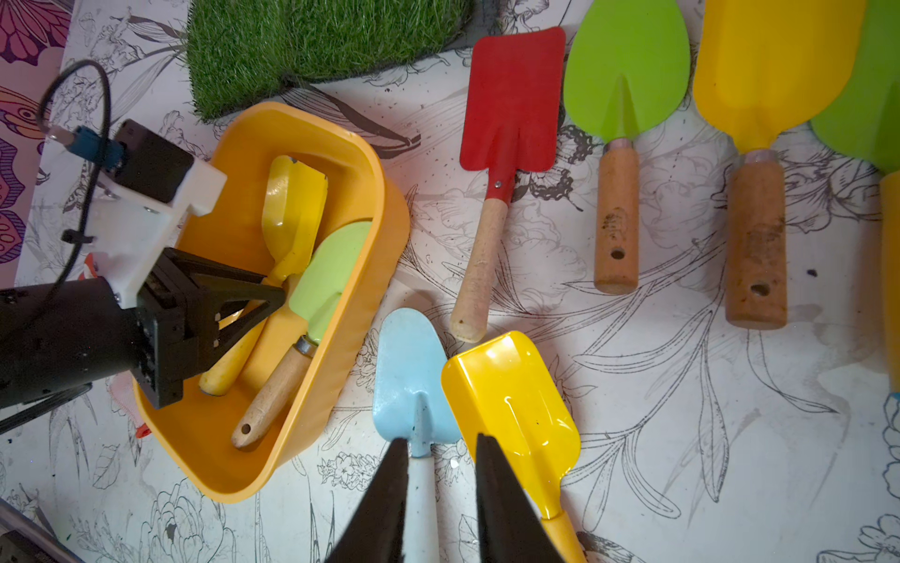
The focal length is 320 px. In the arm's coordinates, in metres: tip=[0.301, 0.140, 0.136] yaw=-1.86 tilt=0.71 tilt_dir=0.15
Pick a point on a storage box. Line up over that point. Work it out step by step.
Storage box: pixel (361, 311)
Where the gripper would land: (504, 394)
Error right in the picture ≈ -0.091 m
Error up in the picture ≈ 0.048 m
Picture right, in the arm's axes = (cos(yaw), sin(yaw)) = (cos(-1.86), sin(-1.86)) = (-0.285, -0.958)
Picture up, in the arm's axes = (-sin(yaw), cos(yaw)) = (0.958, -0.285)
Move = error right × picture right + error up × picture up = -0.091 × (-0.285, -0.958) + 0.048 × (0.958, -0.285) = (0.072, 0.073) m
Target = tip + move = (0.301, 0.140) + (0.072, 0.073) = (0.373, 0.213) m
Distance to move = √(0.072² + 0.073²) = 0.103 m
Lined up already (within 0.02 m)? 0.103 ≥ 0.02, so no
